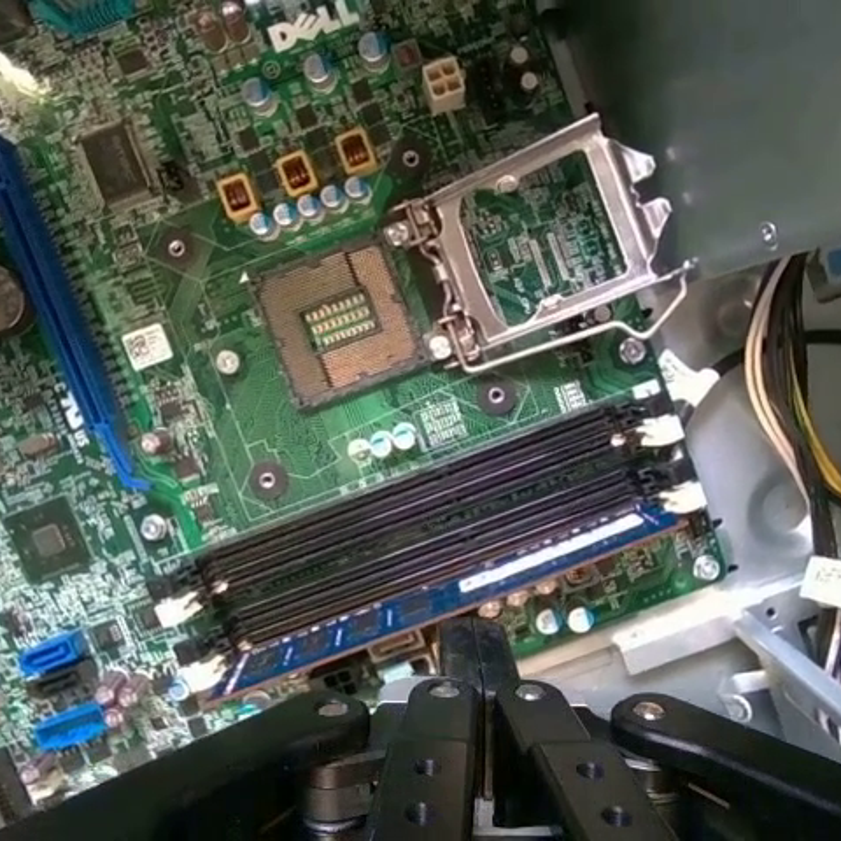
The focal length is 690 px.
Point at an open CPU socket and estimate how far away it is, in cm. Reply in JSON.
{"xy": [337, 323], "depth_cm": 21.0}
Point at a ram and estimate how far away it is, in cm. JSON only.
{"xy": [449, 594], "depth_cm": 19.3}
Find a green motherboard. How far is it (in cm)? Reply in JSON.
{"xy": [214, 375], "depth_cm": 21.3}
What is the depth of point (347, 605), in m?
0.214
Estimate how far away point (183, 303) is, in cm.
21.1
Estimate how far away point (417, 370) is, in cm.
21.2
